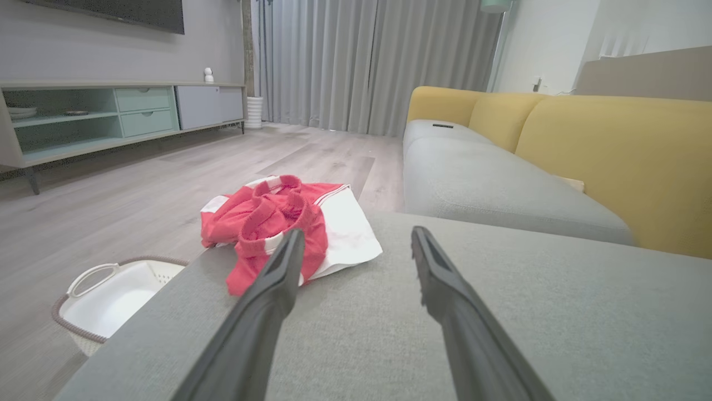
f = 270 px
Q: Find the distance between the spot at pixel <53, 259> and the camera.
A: 84.9 cm.
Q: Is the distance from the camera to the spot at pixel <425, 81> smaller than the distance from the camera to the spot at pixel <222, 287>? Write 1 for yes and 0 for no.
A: 0
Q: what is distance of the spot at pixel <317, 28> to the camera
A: 345.3 cm.
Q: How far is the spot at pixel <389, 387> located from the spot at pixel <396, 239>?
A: 23.3 cm.
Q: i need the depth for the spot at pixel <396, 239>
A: 42.6 cm.
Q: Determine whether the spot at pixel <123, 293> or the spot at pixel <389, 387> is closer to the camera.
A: The spot at pixel <389, 387>.
